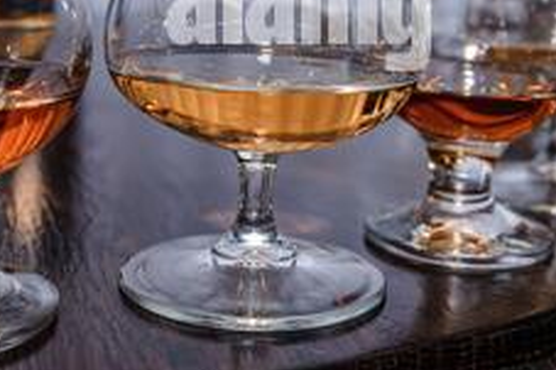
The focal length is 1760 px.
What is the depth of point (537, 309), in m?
0.446
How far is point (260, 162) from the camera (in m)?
0.469
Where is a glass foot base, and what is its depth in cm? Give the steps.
Position in the image: (253, 287)
Opposite edges: (121, 283), (383, 292)
Apparent size = √((383 - 121)² + (292 - 283)²) = 262 px
Actual size ≈ 6.6 cm
Distance from the camera = focal length · actual size / apparent size = 1760 · 6.6 / 262 = 44.3 cm
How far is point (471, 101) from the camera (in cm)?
51.1
